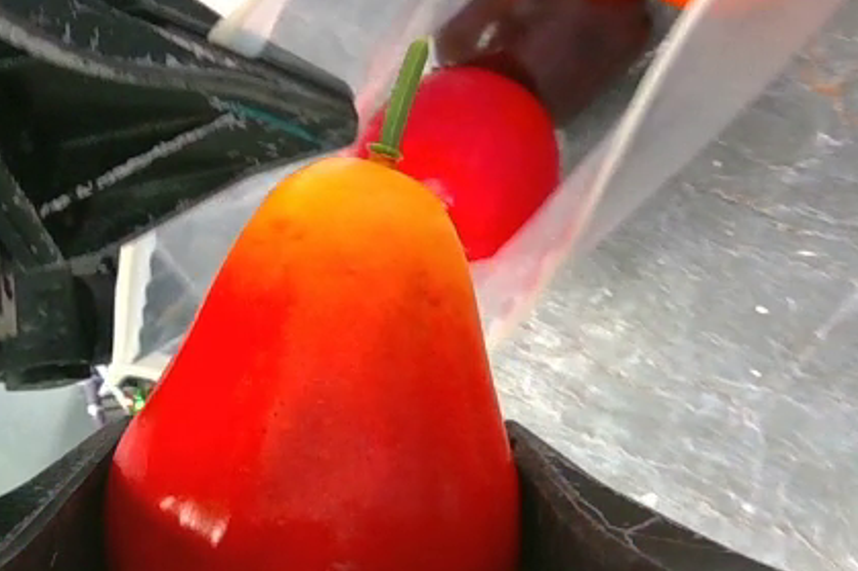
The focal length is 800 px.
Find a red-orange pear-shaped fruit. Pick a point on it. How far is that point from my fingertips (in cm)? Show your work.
Where the fingertips would meet: at (315, 430), depth ≈ 14.9 cm
Red-orange pear-shaped fruit: at (314, 475), depth ≈ 10.3 cm
Forward = object depth − fingertip depth = 10.3 − 14.9 = -4.6 cm
Right of the fingertips ≈ 0.0 cm
Down from the fingertips ≈ 0.1 cm
Straight-line distance = √(forward² + right² + down²) = √((-4.6)² + 0.0² + 0.1²) = 4.6 cm
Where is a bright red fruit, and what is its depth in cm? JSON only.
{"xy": [482, 138], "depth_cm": 27.3}
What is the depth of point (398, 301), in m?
0.117
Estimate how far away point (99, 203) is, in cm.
18.3
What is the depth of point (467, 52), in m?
0.301
